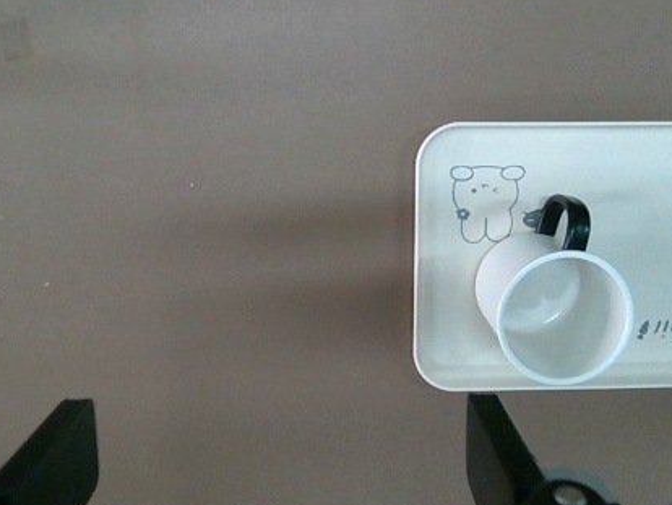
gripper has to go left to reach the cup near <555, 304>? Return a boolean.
false

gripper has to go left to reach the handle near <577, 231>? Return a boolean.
false

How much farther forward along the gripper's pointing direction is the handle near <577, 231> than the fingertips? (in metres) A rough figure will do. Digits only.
0.27

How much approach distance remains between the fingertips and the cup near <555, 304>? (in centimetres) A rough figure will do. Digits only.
34

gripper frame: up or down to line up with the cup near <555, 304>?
down

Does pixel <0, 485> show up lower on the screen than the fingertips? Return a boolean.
true

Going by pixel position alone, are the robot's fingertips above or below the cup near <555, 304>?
below

